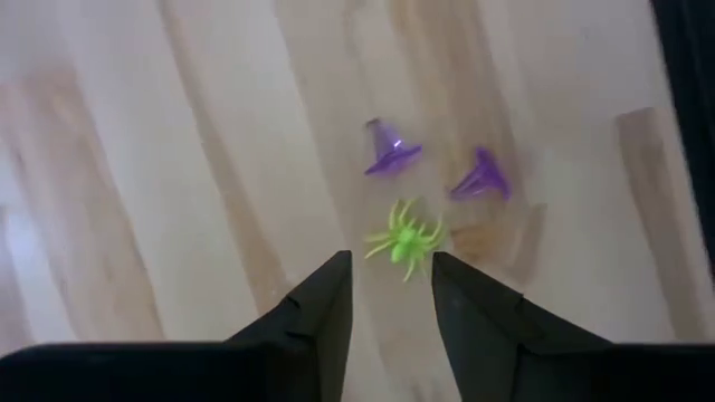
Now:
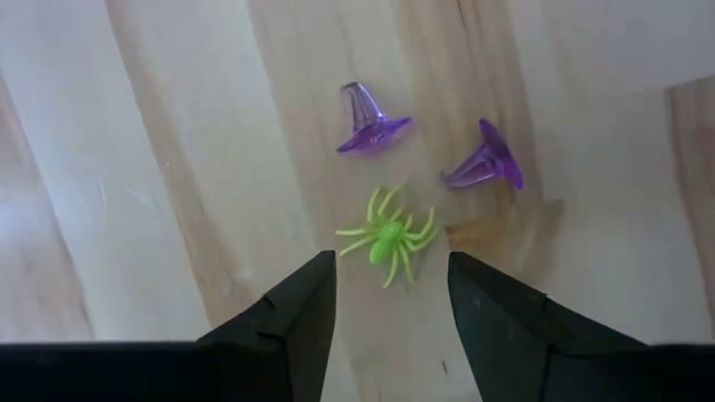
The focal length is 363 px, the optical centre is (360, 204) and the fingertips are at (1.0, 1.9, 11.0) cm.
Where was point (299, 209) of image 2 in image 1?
[334, 221]
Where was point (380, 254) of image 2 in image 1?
[400, 255]
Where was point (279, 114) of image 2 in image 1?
[317, 145]
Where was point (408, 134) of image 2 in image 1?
[420, 158]
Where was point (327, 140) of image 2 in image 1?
[355, 164]
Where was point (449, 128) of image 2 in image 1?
[451, 152]
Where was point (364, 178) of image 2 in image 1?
[386, 194]
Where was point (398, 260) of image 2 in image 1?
[414, 259]
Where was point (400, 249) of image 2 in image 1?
[416, 250]
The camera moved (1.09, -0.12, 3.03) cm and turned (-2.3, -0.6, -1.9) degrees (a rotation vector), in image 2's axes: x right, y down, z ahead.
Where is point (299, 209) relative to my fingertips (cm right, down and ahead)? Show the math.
In image 1: (334, 221)
Lens distortion: small
With the camera's turn undone = (334, 221) rotated by (2.3, 0.6, 1.9) degrees = (338, 206)
Disparity in x = 338 - 299 = 39 px
Pixels from centre = 338 - 360 = -22 px
Depth = (focal length * move right - pixels from centre * move ahead) / disparity = (363 * 1.09 - (-22) * 3.03) / 39 = (395.67 - (-66.66)) / 39 = 462.33 / 39 = 11.9 cm
Right of the camera = (x - centre x) * depth / focal length = (299 - 360) * 11.9 / 363 = -2.0 cm
Down from the camera = (y - centre y) * depth / focal length = (209 - 204) * 11.9 / 363 = 0.2 cm
Offset = (right, down, depth) - fingertips = (-2.0, 0.2, 11.9) - (1.0, 1.9, 11.0) = (-3.0, -1.7, 0.9) cm
Between the fingers? maybe
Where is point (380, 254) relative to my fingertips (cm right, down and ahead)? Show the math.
In image 1: (400, 255)
Lens distortion: small
With the camera's turn undone = (400, 255) rotated by (2.3, 0.6, 1.9) degrees = (402, 242)
Disparity in x = 402 - 380 = 22 px
Pixels from centre = 402 - 360 = 42 px
Depth = (focal length * move right - pixels from centre * move ahead) / disparity = (363 * 1.09 - 42 * 3.03) / 22 = (395.67 - 127.26) / 22 = 268.41 / 22 = 12.2 cm
Right of the camera = (x - centre x) * depth / focal length = (380 - 360) * 12.2 / 363 = 0.7 cm
Down from the camera = (y - centre y) * depth / focal length = (254 - 204) * 12.2 / 363 = 1.7 cm
Offset = (right, down, depth) - fingertips = (0.7, 1.7, 12.2) - (1.0, 1.9, 11.0) = (-0.3, -0.2, 1.2) cm
Between the fingers? maybe
